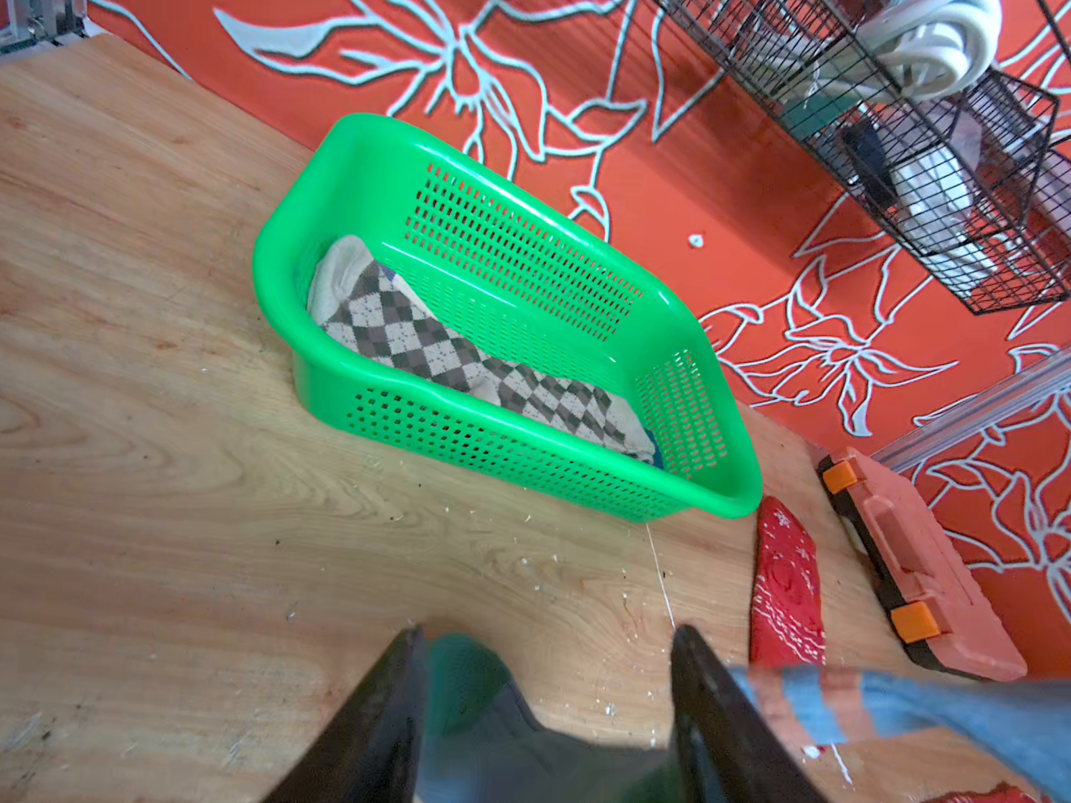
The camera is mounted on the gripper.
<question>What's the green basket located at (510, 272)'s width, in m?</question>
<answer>roughly 0.349 m</answer>
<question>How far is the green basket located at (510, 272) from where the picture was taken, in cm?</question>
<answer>About 44.9 cm from the camera.</answer>
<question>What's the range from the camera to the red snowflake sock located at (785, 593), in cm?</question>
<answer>It's 44.3 cm away.</answer>
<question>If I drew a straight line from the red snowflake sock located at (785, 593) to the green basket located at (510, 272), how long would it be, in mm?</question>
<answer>My estimate is 398 mm.</answer>
